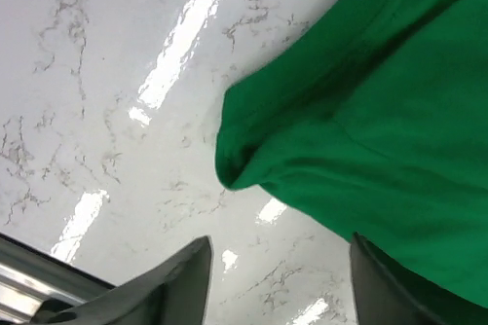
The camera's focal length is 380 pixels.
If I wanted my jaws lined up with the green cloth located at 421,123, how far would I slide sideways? 7.5 centimetres right, more or less.
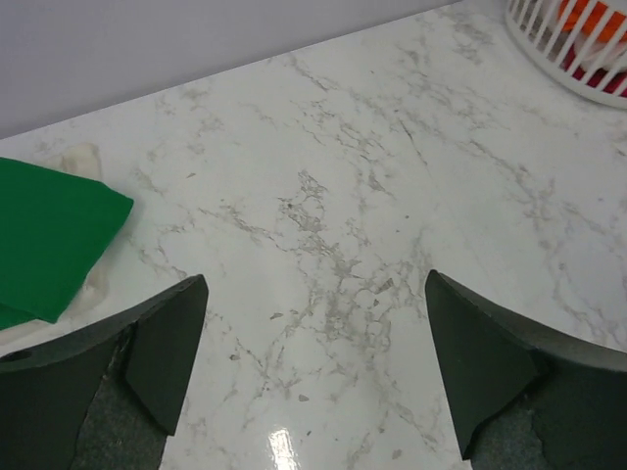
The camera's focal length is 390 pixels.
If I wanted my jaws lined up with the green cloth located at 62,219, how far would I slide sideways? 29.8 centimetres left, more or less.
